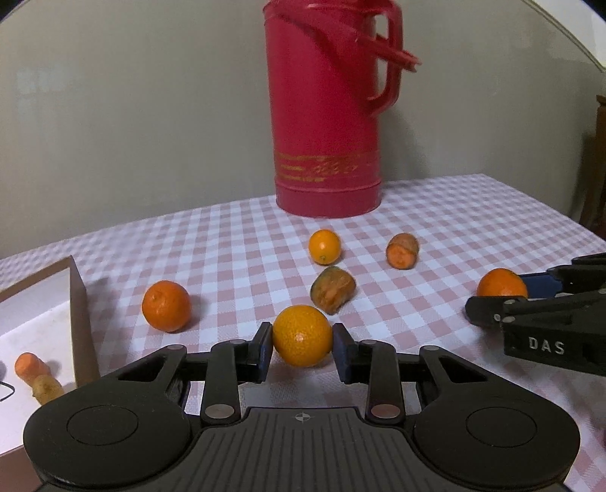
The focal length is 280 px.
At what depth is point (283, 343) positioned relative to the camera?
0.139m

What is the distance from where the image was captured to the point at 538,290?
0.153 metres

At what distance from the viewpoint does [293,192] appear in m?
0.357

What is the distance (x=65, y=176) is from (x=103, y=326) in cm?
36.1

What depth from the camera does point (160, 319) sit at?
0.182m

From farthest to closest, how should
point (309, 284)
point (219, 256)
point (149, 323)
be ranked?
1. point (219, 256)
2. point (309, 284)
3. point (149, 323)

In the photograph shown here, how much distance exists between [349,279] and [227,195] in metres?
0.326

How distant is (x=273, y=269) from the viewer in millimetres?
264

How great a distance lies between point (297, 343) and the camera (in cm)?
13.6

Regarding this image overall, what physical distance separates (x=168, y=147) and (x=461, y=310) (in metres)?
0.452

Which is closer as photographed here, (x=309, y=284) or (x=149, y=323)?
(x=149, y=323)

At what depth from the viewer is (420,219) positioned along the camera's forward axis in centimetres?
34.0

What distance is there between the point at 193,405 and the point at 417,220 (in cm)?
31.9

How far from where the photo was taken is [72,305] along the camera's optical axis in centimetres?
16.2

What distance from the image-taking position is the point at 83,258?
309mm

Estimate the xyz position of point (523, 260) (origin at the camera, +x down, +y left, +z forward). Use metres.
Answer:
(0.000, -0.246, 0.245)

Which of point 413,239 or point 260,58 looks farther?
point 260,58

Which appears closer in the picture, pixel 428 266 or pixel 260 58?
pixel 428 266

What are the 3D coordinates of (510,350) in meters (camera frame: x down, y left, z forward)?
(0.046, -0.107, 0.111)

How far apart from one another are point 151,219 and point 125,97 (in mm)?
212

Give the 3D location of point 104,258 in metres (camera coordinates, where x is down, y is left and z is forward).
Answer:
(-0.003, 0.258, 0.305)

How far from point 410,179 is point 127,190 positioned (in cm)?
50.8

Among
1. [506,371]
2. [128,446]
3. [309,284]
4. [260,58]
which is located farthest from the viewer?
[260,58]
